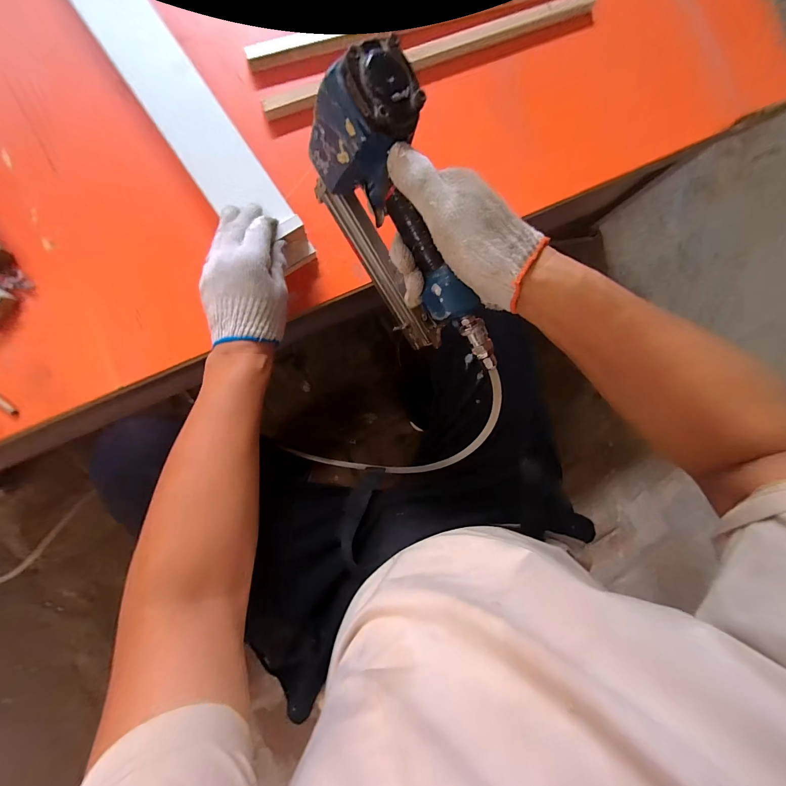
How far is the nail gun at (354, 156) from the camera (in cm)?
31.4
